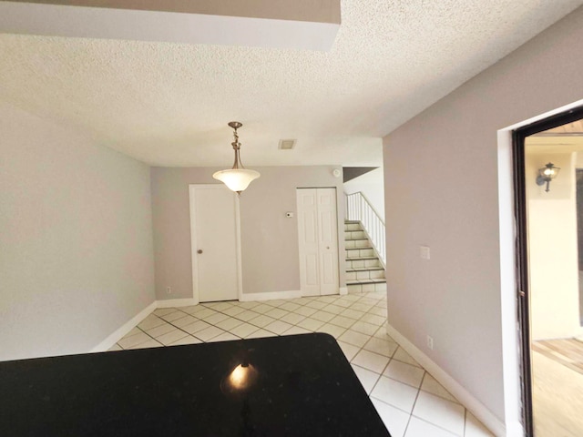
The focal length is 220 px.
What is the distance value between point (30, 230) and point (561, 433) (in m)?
3.96

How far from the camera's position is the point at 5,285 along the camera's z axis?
5.36ft

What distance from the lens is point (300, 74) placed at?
58.5 inches

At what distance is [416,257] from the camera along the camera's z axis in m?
2.23

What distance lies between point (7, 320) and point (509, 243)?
356 centimetres

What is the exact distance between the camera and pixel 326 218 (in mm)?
4246

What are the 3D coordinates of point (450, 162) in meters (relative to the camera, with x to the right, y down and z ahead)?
(1.27, -0.45, 1.79)

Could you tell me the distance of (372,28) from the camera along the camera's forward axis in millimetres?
1131

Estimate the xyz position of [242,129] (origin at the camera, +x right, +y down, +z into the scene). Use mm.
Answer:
(-518, -943, 2387)

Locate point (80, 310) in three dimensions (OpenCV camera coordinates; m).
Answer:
(-2.11, 0.93, 2.25)

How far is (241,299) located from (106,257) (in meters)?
2.12

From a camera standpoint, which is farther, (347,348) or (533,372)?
(347,348)

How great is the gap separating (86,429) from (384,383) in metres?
2.17

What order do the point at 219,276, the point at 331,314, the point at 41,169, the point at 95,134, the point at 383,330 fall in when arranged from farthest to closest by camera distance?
the point at 219,276
the point at 331,314
the point at 383,330
the point at 95,134
the point at 41,169

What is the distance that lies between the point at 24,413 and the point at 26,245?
193 cm

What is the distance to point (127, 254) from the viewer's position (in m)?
3.09

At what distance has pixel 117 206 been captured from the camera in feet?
9.70

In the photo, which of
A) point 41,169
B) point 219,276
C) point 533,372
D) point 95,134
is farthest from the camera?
point 219,276

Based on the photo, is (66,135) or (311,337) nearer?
(311,337)

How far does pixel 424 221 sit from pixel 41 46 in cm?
288

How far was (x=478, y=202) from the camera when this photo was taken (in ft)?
5.19

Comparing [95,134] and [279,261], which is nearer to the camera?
[95,134]

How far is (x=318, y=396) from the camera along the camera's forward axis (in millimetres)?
575
